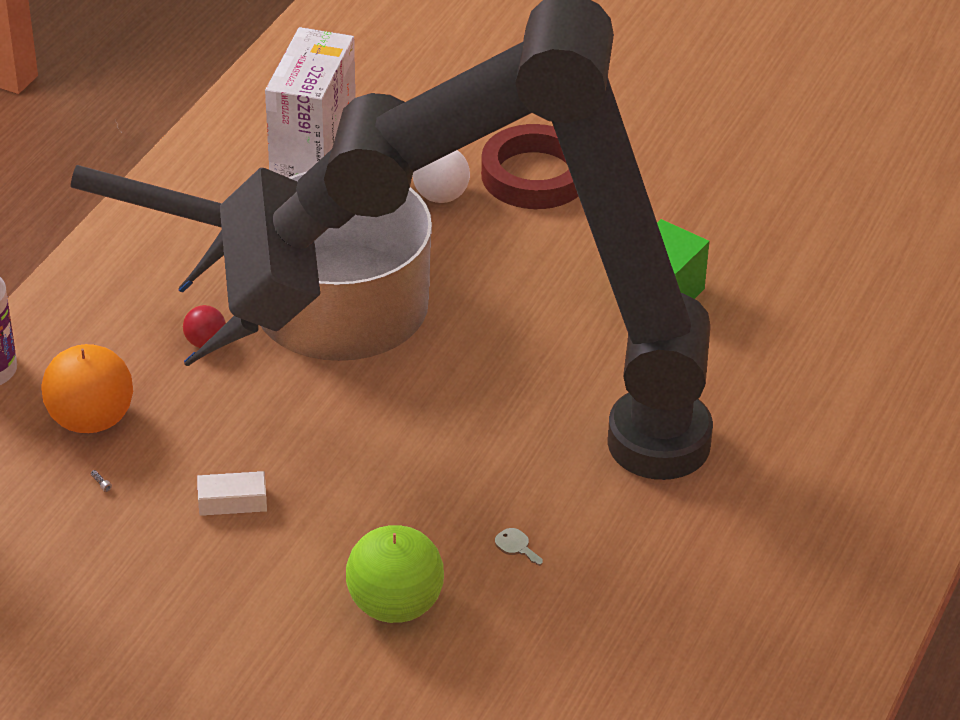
How far is the ball seen at (443, 178) from where the picture was taken?
Answer: In this image, the depth of the ball seen at (443, 178) is roughly 2.41m.
What's the camera's distance to the spot at (333, 245)?
Answer: The depth of the spot at (333, 245) is 2.39m.
I want to know how far the block seen at (232, 493) is from the camera.
Answer: The distance between the camera and the block seen at (232, 493) comes out to 2.12m.
I want to know how far the spot at (318, 352) is from the camera.
Answer: The spot at (318, 352) has a depth from the camera of 2.27m.
Tell me which of the box seen at (308, 99) and the spot at (491, 106) sits nearer to the lens.
Answer: Looking at the box seen at (308, 99) and the spot at (491, 106), what sits nearer the lens is the spot at (491, 106).
Let me check the distance from the ball seen at (443, 178) to the block seen at (232, 493).
Answer: The 3D distance between the ball seen at (443, 178) and the block seen at (232, 493) comes to 0.45m.
